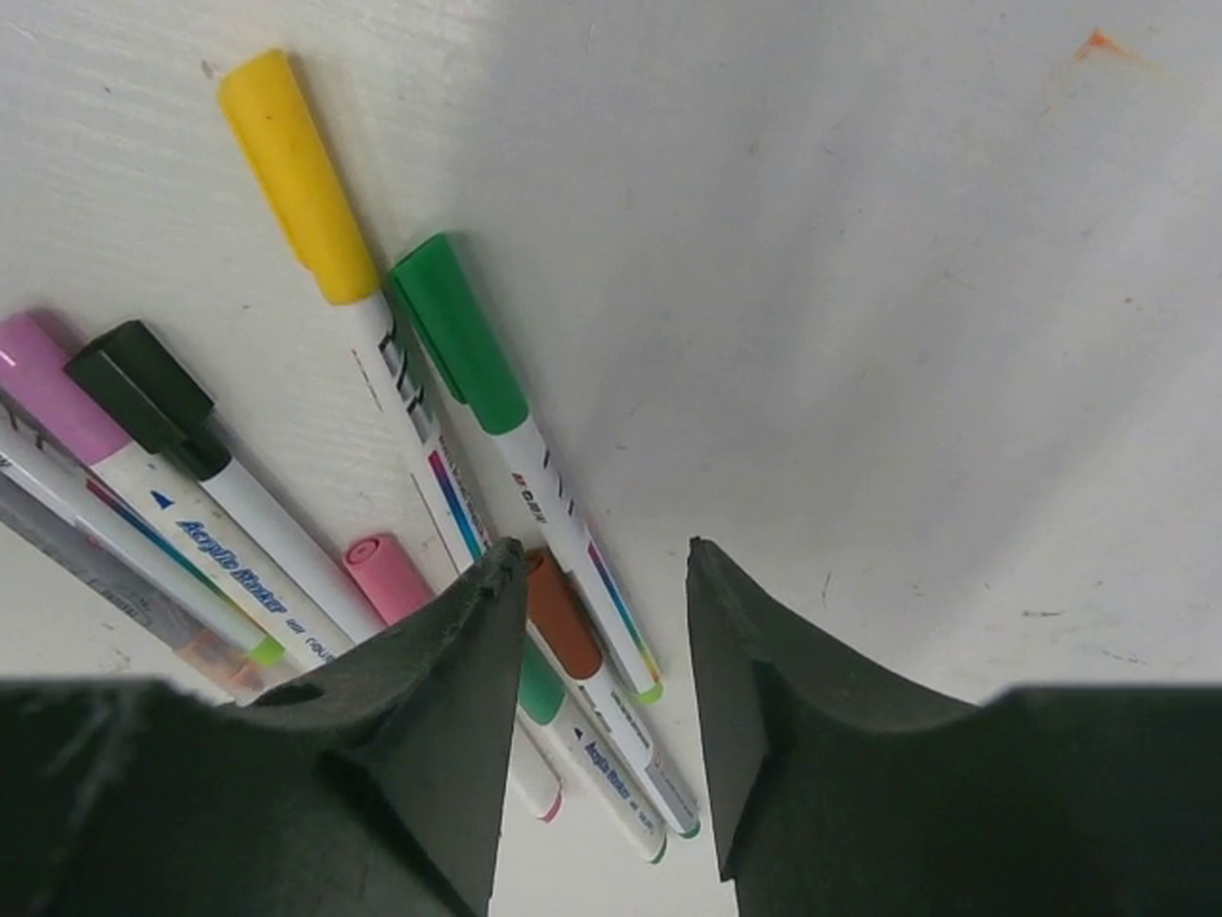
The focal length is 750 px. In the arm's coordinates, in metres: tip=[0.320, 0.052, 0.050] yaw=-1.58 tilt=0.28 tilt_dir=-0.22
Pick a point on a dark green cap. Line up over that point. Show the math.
Dark green cap: pixel (430, 287)
Going straight down, the gripper lands at: (600, 464)
Gap right in the picture ≈ -0.031 m
Gap up in the picture ≈ 0.048 m
Picture right, in the arm's axes = (cos(yaw), sin(yaw)) = (cos(-1.58), sin(-1.58)) = (-0.009, -1.000)
Picture up, in the arm's axes = (-sin(yaw), cos(yaw)) = (1.000, -0.009)
Move = gap right · picture right + gap up · picture up = -0.031 · (-0.009, -1.000) + 0.048 · (1.000, -0.009) = (0.048, 0.031) m
Goal = tip + move = (0.320, 0.052) + (0.048, 0.031) = (0.368, 0.083) m
Length of the move = √(0.048² + 0.031²) = 0.057 m
Already lined up (within 0.02 m)? 0.057 ≥ 0.02, so no
